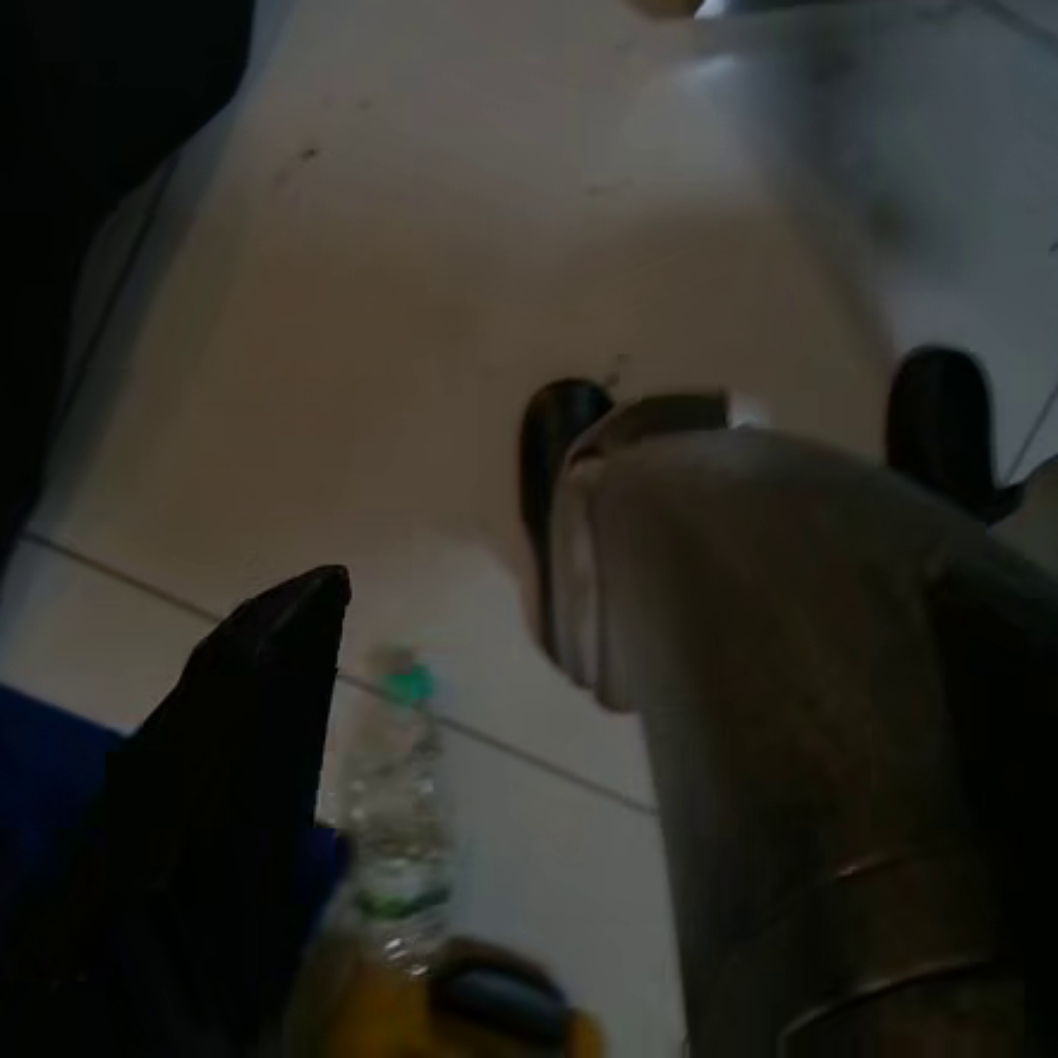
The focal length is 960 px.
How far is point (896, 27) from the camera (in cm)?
59.2
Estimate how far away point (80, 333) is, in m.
0.564
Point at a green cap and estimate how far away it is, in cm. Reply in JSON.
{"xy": [408, 685], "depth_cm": 59.9}
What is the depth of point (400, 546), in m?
0.602
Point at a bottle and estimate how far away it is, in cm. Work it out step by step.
Pixel: (403, 884)
Opposite edges: (384, 678), (410, 976)
Span in the image = √((410 - 384)² + (976 - 678)²) = 299 px
Actual span ≈ 18.5 cm
Depth = focal length × actual span / span in the image = 960 × 18.5 / 299 = 59.4 cm
